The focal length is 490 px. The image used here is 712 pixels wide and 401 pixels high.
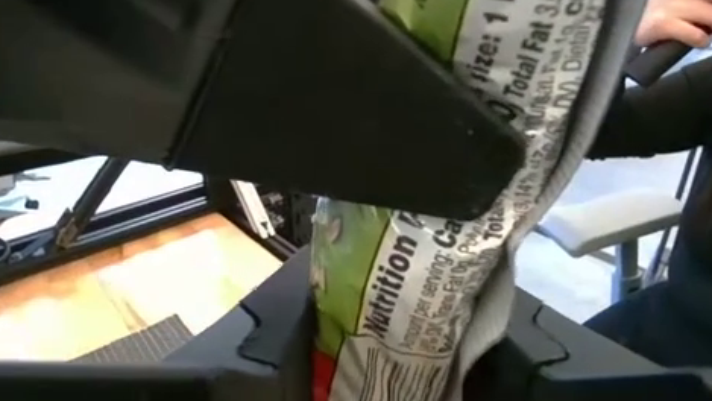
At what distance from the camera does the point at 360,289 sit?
0.073 meters

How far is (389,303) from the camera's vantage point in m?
0.071

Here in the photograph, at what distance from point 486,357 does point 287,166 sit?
0.039 meters

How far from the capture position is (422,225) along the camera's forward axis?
6.7 centimetres

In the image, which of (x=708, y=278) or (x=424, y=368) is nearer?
(x=424, y=368)

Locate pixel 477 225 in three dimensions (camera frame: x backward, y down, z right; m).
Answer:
(-0.066, 0.003, 0.016)

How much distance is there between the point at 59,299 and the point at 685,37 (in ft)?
2.091

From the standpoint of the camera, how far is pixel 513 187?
66 millimetres

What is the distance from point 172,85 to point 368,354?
48 millimetres

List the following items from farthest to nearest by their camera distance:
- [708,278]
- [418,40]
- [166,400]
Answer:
1. [708,278]
2. [418,40]
3. [166,400]

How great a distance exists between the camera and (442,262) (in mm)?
67

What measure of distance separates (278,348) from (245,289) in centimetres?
50.2

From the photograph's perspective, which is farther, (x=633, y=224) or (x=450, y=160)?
(x=633, y=224)

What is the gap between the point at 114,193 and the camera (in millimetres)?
695

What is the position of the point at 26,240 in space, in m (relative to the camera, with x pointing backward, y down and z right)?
(-0.575, 0.051, -0.410)

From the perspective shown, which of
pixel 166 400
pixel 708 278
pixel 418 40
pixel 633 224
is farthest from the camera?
pixel 633 224

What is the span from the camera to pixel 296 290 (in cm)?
8.1

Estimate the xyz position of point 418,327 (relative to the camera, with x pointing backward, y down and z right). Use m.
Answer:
(-0.071, 0.018, 0.009)

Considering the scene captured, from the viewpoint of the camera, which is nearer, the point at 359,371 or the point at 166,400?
the point at 166,400

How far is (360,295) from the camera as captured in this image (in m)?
0.073

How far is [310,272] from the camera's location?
0.084 m

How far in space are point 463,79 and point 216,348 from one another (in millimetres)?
46

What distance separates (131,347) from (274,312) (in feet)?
1.488
